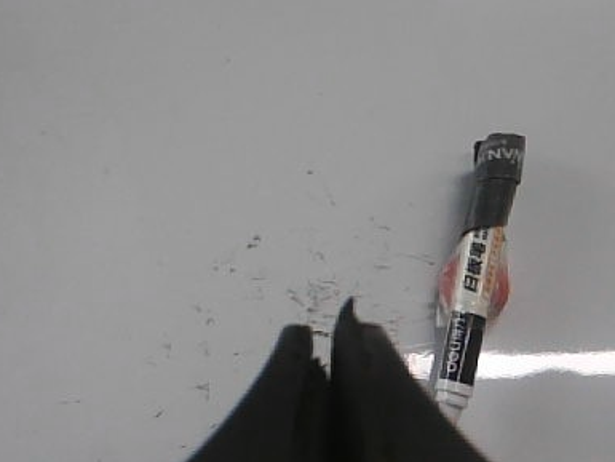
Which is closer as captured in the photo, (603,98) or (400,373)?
(400,373)

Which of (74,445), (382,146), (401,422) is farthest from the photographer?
(382,146)

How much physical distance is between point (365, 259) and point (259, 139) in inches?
2.97

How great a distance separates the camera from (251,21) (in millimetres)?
382

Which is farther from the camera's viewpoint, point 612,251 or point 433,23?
point 433,23

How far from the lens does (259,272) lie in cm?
35.1

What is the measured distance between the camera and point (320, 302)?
346mm

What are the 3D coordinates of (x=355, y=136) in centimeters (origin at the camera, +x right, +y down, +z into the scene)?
(2.2, -4.4, 36.3)

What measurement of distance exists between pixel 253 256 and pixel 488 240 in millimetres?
104

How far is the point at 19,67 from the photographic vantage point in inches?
15.16

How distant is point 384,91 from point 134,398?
0.584 ft

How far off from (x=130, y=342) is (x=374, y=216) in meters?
0.121

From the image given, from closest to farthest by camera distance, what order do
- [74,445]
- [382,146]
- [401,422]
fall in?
[401,422], [74,445], [382,146]

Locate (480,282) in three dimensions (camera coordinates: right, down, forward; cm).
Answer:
(7.1, 2.1, 31.9)

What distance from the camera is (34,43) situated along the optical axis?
388 millimetres

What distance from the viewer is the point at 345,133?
364mm

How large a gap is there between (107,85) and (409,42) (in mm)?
147

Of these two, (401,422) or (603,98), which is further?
(603,98)

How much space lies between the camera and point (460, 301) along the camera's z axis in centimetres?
31.8

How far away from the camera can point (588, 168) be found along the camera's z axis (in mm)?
353

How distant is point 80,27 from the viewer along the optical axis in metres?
0.388

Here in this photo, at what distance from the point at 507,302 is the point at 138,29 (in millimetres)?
219

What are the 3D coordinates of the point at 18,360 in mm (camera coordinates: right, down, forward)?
(-125, 56, 350)
